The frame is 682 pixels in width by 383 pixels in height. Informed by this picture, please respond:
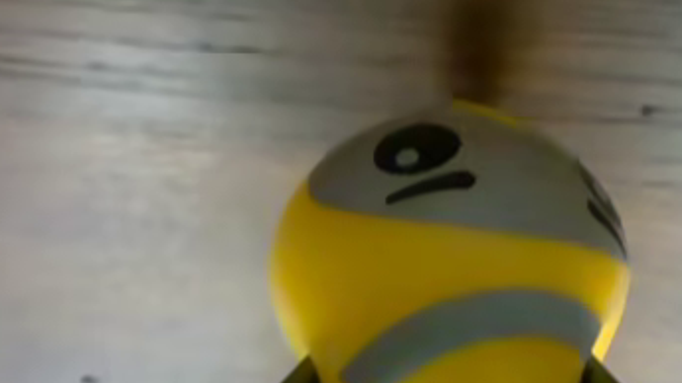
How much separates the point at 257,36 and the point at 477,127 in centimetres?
5.6

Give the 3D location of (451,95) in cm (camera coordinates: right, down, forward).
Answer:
(2.2, -1.9, 12.7)

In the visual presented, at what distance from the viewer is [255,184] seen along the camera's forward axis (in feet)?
0.525

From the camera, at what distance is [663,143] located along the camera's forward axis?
121 mm

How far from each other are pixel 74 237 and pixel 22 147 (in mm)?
33

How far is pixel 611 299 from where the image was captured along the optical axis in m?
0.087

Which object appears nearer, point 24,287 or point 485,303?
point 485,303

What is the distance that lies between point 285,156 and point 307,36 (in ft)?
0.109

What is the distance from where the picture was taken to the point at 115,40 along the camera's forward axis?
0.461 feet

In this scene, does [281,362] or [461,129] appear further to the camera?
[281,362]

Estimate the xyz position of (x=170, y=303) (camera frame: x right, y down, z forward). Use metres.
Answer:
(-0.050, 0.033, 0.208)

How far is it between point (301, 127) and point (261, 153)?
14 mm

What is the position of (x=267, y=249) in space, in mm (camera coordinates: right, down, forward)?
(-19, 15, 178)

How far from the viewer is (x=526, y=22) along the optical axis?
112 mm

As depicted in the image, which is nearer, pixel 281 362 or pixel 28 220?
pixel 28 220

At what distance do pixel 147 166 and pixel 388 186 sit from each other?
0.096 m

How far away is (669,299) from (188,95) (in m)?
0.125

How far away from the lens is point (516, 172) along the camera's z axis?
0.279 ft

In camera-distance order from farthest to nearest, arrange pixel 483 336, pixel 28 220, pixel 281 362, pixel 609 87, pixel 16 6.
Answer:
pixel 281 362
pixel 28 220
pixel 16 6
pixel 609 87
pixel 483 336

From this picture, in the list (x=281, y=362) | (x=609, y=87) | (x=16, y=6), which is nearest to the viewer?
(x=609, y=87)

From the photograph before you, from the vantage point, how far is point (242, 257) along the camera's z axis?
182mm

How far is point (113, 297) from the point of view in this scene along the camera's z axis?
0.699 ft

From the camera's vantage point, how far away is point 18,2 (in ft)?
0.460
